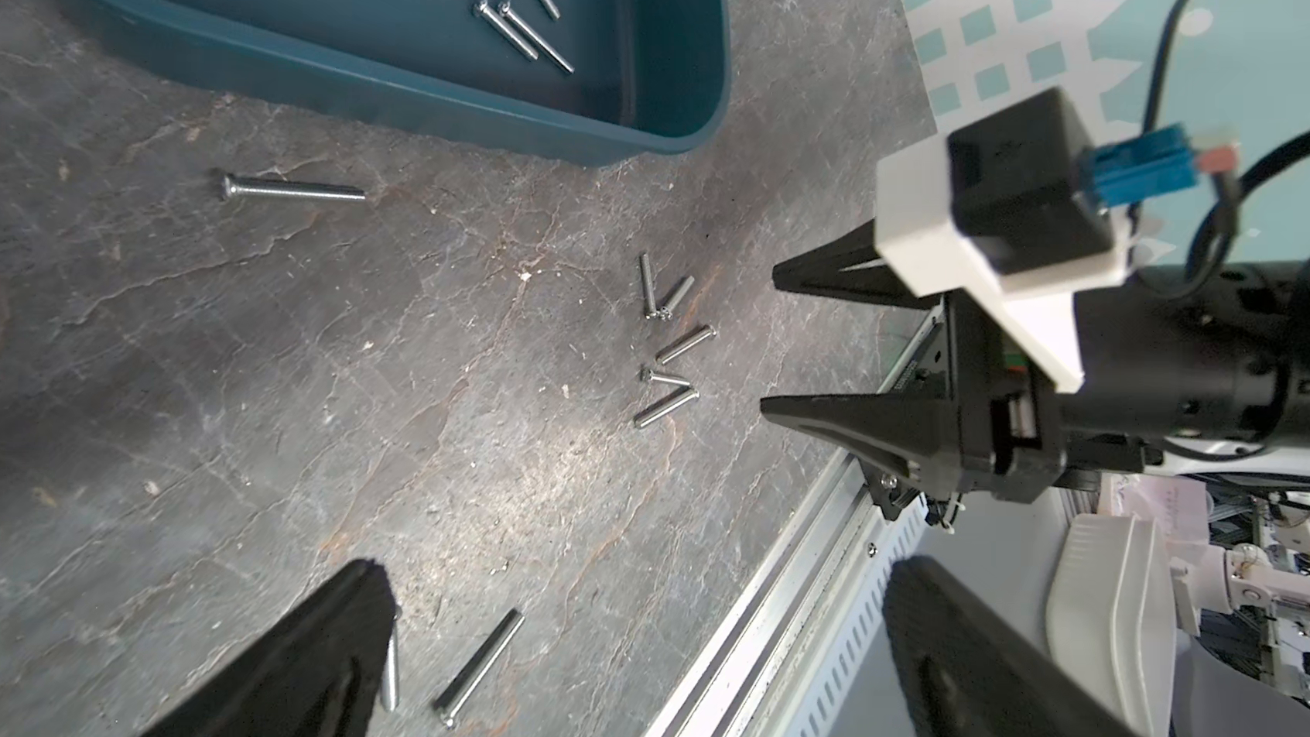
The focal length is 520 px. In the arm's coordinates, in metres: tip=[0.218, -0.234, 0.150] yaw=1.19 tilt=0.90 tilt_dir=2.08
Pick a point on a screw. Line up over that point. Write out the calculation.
Screw: pixel (482, 7)
Spot straight below the gripper: (413, 493)
Gap right in the picture ~ 0.011 m
Gap up in the picture ~ 0.194 m
Picture right, in the arm's axes = (cos(yaw), sin(yaw)) = (cos(1.19), sin(1.19)) = (0.372, 0.928)
Picture up, in the arm's axes = (-sin(yaw), cos(yaw)) = (-0.928, 0.372)
Move = gap right * picture right + gap up * picture up = 0.011 * (0.372, 0.928) + 0.194 * (-0.928, 0.372) = (-0.176, 0.082) m
New position = tip + move = (0.218, -0.234) + (-0.176, 0.082) = (0.042, -0.152) m
Length of the move = sqrt((-0.176)**2 + 0.082**2) = 0.194 m
Lined up already (within 0.02 m)? 0.194 >= 0.02, so no
